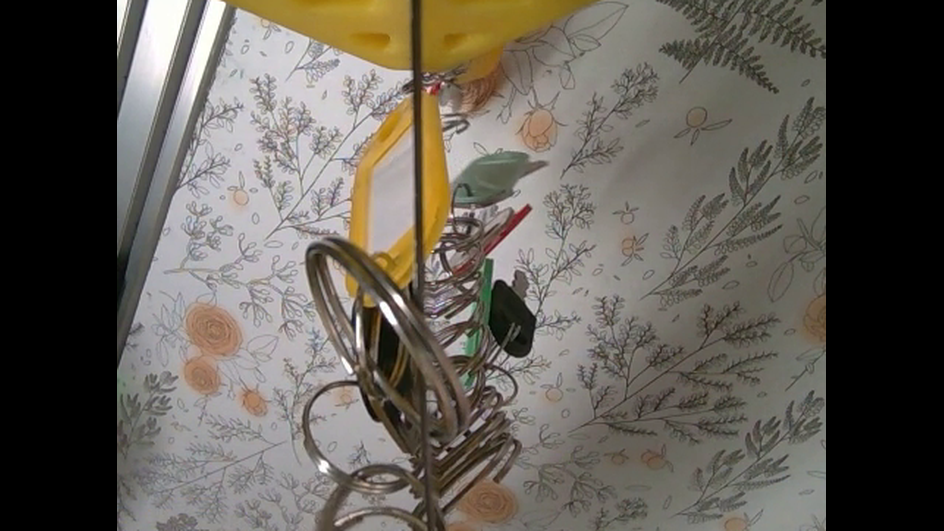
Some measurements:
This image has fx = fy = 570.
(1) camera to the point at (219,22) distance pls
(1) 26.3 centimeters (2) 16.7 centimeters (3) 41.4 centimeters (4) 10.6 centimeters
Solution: 1
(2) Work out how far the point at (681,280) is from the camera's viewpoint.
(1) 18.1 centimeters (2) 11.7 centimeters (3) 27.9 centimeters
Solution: 3
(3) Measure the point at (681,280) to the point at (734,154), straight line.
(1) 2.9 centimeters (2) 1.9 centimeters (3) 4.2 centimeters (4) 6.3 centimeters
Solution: 4
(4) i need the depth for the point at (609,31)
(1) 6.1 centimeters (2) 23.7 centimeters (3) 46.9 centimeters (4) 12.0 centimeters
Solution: 2
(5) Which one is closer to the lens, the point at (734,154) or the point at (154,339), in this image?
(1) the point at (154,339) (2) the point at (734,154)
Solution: 2
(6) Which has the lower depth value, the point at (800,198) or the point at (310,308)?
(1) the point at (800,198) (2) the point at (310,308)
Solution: 1
